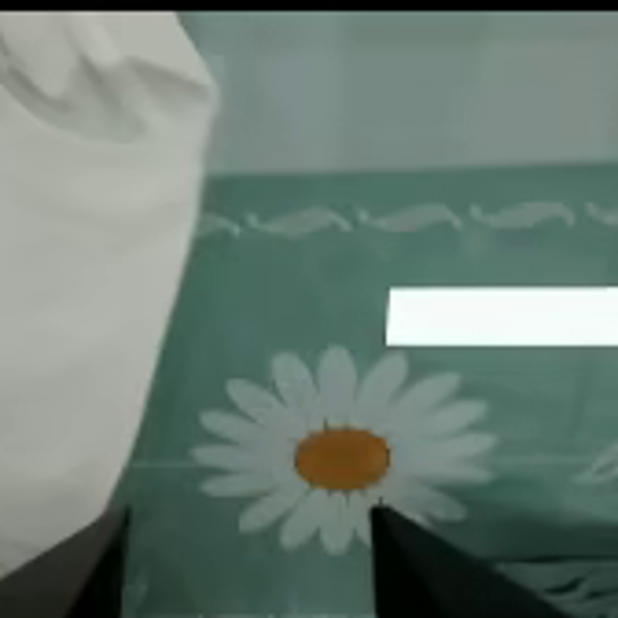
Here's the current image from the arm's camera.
### Depth reading at the spot at pixel (156, 86) (cm)?
24.9

### Depth reading at the spot at pixel (329, 34) (cm)?
24.3

### Depth reading at the spot at pixel (557, 274) (cm)?
29.3

### Depth reading at the spot at pixel (583, 75) (cm)?
25.3

### Depth reading at the spot at pixel (553, 130) (cm)?
26.3

